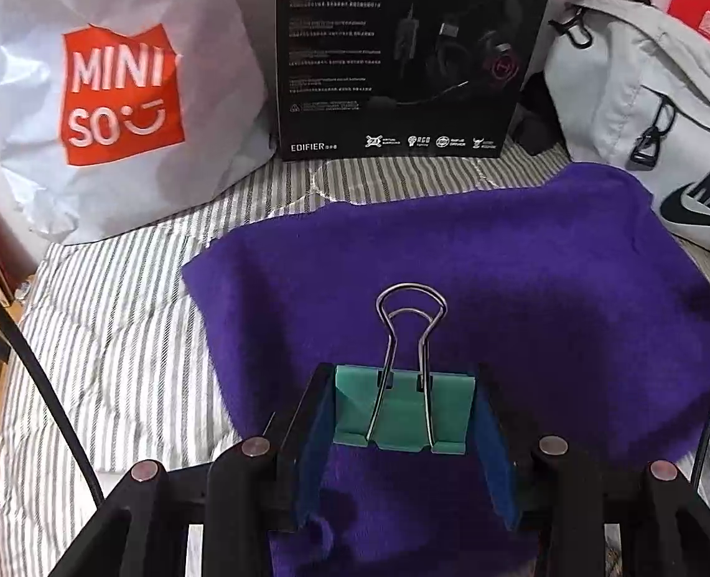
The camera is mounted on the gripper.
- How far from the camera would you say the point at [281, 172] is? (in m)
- 0.314 m
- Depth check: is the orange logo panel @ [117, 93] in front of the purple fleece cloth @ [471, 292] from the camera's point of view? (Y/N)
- Y
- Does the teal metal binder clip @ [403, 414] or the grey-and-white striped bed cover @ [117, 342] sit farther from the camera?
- the grey-and-white striped bed cover
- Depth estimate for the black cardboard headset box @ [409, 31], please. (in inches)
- 9.2 in
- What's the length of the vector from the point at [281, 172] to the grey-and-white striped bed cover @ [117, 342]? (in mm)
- 191 mm
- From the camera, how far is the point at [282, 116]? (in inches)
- 11.1 in
